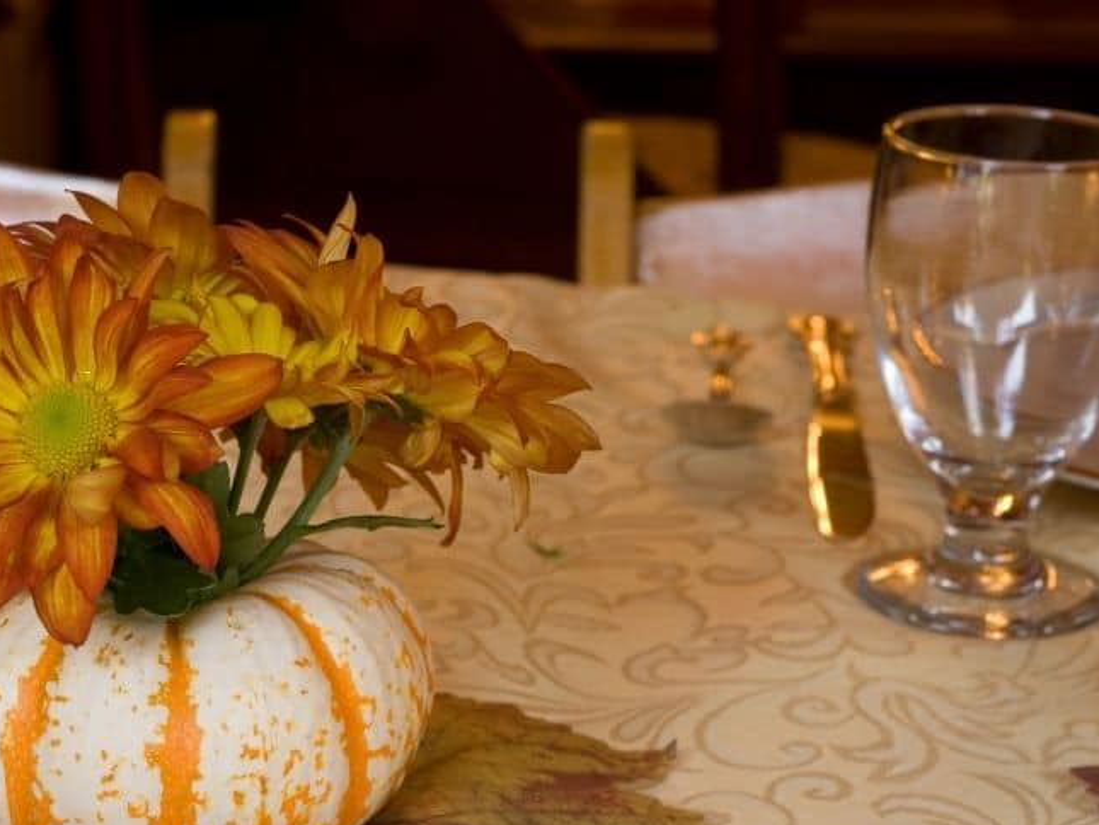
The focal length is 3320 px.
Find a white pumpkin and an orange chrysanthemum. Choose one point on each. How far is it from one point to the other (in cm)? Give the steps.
White pumpkin: at (179, 730), depth ≈ 70.7 cm
Orange chrysanthemum: at (63, 426), depth ≈ 67.1 cm
Offset in the image plane ≈ 6.7 cm
Depth offset = 70.7 − 67.1 = 3.6 cm
Distance = √(offset in the image plane² + depth offset²) = √(6.7² + 3.6²) = 7.6 cm
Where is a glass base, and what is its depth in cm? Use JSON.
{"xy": [982, 612], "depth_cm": 89.7}
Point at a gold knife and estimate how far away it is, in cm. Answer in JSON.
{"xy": [834, 433], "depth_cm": 102.8}
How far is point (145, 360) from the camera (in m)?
0.675
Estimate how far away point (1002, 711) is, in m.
0.842
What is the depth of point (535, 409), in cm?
73.4
